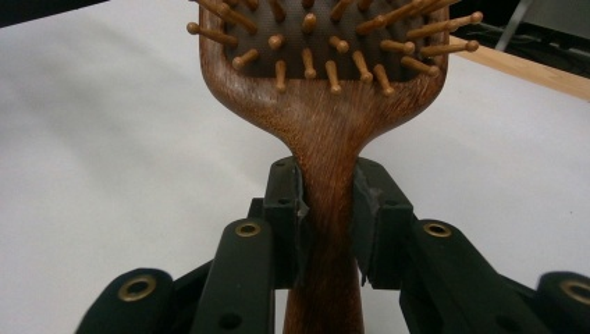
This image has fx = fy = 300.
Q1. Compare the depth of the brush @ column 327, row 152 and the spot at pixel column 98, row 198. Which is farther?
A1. The spot at pixel column 98, row 198.

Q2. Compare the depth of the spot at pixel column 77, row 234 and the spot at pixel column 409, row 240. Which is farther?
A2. The spot at pixel column 77, row 234.

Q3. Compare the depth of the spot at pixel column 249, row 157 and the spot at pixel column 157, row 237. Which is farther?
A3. The spot at pixel column 249, row 157.

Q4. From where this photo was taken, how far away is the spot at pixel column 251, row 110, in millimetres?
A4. About 81 millimetres.

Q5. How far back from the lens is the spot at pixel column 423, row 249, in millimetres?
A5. About 62 millimetres.

